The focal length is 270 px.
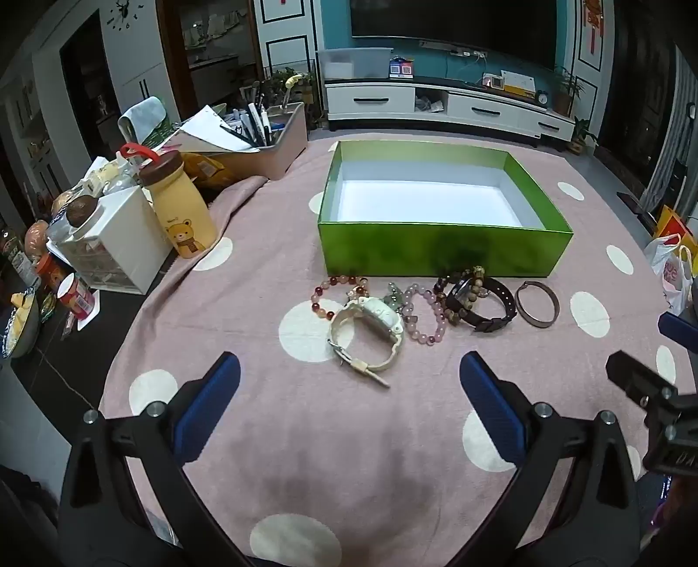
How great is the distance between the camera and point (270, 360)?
23.1 cm

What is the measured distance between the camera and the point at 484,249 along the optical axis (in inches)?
9.65

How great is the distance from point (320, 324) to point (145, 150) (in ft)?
0.983

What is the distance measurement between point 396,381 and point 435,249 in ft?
0.422

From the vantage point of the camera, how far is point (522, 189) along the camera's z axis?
317 mm

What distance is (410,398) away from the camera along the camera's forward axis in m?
0.201

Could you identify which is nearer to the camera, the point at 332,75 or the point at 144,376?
the point at 144,376

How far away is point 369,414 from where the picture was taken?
19.6 cm

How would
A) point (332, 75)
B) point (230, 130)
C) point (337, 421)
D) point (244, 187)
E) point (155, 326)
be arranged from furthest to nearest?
point (332, 75), point (244, 187), point (230, 130), point (155, 326), point (337, 421)

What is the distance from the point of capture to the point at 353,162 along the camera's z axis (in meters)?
0.391

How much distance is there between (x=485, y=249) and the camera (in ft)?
0.800

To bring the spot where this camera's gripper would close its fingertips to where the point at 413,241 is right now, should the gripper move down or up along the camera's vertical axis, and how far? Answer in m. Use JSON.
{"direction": "up", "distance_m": 0.067}

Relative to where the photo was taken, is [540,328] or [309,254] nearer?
[540,328]

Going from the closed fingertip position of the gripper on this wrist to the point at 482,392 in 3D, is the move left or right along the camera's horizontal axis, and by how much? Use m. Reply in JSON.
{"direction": "right", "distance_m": 0.049}

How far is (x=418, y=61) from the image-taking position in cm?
150.3

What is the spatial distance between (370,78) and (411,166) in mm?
1569

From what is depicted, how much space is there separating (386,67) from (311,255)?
1.752 m

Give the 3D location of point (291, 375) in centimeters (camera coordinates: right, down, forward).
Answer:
(-5.1, 8.7, 22.1)

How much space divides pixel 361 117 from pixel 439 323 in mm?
1816

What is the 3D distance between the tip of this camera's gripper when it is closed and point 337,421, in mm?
103

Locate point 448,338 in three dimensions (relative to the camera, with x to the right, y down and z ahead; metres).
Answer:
(0.093, 0.058, 0.235)

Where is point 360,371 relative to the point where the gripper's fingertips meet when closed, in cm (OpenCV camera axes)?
(1.0, 4.7, 9.0)

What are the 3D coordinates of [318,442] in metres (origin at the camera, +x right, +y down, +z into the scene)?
(-0.024, 0.131, 0.182)

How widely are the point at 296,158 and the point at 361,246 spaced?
1.113ft

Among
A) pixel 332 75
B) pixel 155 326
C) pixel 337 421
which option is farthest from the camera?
pixel 332 75

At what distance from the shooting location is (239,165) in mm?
411

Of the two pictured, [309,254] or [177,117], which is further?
[177,117]
